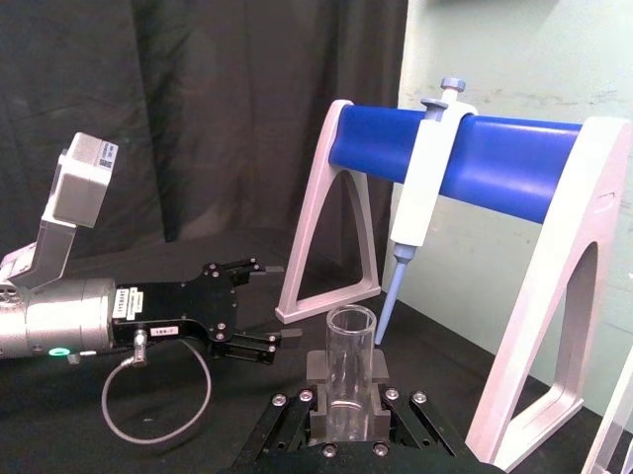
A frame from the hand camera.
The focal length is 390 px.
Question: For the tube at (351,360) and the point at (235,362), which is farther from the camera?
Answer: The point at (235,362).

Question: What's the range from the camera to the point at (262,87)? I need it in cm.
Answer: I'd say 72.8 centimetres.

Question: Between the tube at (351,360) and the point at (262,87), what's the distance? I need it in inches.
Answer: Straight line: 26.9 inches.

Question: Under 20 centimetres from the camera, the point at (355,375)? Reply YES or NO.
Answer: YES

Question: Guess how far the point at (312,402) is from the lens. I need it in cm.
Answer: Depth: 13.8 centimetres.

